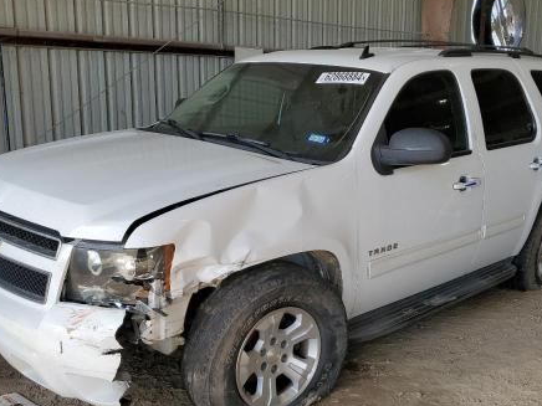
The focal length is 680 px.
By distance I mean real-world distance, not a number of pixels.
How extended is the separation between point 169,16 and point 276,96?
399 centimetres

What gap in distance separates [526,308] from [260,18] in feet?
17.2

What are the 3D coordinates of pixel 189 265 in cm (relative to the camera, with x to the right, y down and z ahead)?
(-35, 27, 292)

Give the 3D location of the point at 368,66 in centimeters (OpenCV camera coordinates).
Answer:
(58, -82, 410)

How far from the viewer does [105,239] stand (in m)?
2.80

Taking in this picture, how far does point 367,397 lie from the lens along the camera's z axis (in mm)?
3725

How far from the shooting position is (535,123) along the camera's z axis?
16.8 feet

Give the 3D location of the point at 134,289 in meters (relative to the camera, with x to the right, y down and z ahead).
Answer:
(-0.57, 0.36, 2.84)

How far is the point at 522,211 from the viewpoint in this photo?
16.5 ft

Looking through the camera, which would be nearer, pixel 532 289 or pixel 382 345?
pixel 382 345

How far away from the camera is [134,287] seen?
9.30 feet

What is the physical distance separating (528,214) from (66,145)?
11.0ft

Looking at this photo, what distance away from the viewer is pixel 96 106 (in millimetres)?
7273

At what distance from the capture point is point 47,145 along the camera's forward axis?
4.16 meters

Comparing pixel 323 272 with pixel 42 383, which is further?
pixel 323 272

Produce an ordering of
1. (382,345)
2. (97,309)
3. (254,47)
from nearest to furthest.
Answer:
1. (97,309)
2. (382,345)
3. (254,47)

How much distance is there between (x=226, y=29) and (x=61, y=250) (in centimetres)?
602

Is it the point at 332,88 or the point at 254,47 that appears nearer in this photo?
the point at 332,88

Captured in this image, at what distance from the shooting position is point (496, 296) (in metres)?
5.54

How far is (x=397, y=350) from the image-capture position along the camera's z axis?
4405mm

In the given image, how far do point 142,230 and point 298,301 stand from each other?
0.94 metres

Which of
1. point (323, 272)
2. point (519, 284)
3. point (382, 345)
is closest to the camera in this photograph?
point (323, 272)

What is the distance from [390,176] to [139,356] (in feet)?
5.49
